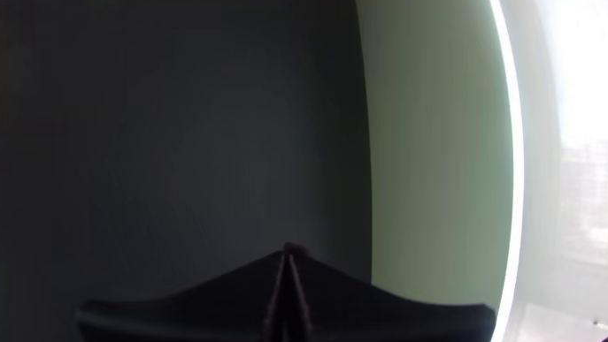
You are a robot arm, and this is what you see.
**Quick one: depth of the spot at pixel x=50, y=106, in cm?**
57.2 cm

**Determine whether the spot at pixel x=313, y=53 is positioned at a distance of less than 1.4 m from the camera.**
Yes

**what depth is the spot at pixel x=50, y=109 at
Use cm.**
57.2 cm

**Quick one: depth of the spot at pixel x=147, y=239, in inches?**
27.4 in

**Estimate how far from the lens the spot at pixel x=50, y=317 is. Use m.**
0.566 m

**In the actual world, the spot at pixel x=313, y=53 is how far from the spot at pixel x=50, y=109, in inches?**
30.4 in

